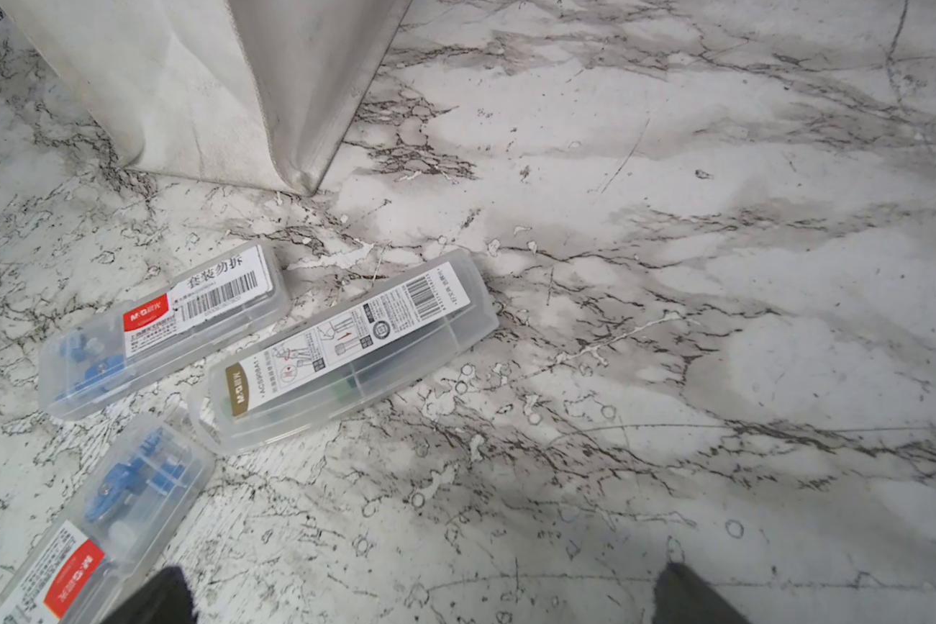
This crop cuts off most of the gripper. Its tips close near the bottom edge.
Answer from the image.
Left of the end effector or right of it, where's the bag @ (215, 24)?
Left.
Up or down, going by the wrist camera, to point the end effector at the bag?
Up.
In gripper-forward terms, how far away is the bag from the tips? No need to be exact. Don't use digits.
Twenty centimetres.
